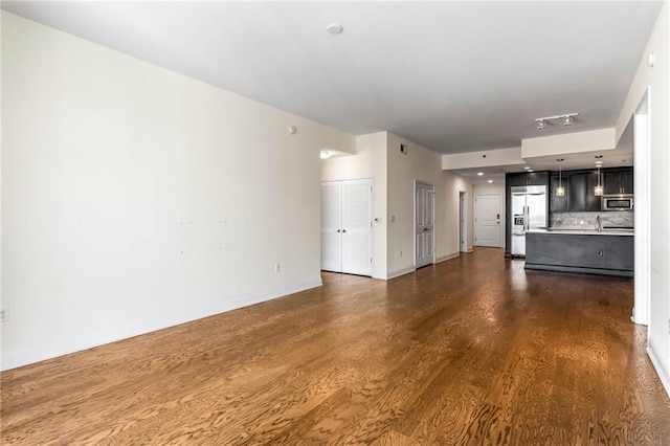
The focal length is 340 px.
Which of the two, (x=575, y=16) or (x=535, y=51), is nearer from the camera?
(x=575, y=16)

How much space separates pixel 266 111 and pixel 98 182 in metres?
2.39

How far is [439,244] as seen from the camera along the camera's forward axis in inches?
347

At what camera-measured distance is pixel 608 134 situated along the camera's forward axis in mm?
6020

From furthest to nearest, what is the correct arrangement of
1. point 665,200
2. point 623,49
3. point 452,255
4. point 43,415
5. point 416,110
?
1. point 452,255
2. point 416,110
3. point 623,49
4. point 665,200
5. point 43,415

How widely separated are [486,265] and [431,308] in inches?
171

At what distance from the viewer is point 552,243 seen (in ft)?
23.7

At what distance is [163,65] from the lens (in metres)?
3.61

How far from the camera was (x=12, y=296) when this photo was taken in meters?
2.73

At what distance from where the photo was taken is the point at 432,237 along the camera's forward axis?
27.7 feet

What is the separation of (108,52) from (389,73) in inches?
111

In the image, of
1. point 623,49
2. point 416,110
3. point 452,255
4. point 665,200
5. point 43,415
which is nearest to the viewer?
point 43,415

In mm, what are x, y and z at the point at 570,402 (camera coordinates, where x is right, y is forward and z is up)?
(1534, 2205, -1172)

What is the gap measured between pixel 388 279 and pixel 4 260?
207 inches

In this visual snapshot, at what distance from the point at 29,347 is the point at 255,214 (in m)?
2.65

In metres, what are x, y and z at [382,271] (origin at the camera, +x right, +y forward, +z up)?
(0.90, 6.41, -0.92)

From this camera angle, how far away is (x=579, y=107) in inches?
190

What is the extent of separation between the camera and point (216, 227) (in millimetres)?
4230

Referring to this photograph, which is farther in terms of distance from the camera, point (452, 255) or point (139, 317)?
point (452, 255)

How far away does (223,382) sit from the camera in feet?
8.25

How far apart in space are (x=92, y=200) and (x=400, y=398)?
3164mm

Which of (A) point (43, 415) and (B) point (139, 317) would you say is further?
(B) point (139, 317)

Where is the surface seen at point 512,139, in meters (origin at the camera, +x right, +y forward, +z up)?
(3.64, 6.94, 1.71)
